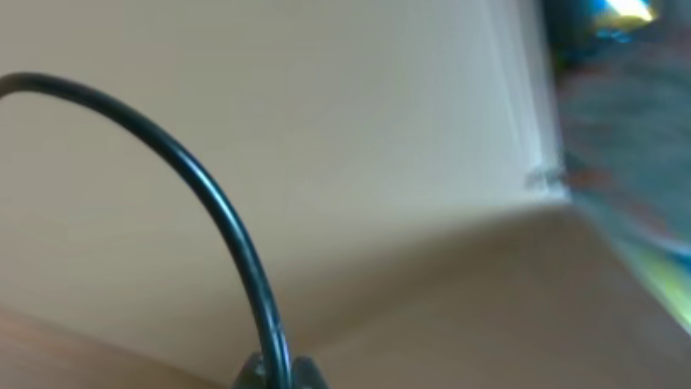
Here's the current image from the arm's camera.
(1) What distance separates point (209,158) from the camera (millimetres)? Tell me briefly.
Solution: The camera is 623 millimetres from point (209,158).
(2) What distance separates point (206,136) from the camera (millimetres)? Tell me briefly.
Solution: The camera is 598 millimetres from point (206,136).
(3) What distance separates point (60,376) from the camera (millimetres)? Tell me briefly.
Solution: The camera is 733 millimetres from point (60,376).
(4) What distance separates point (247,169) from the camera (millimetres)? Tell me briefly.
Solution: The camera is 660 millimetres from point (247,169).
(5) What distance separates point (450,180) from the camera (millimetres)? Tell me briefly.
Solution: The camera is 839 millimetres from point (450,180).
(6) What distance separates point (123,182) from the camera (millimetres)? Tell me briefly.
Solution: The camera is 600 millimetres from point (123,182).
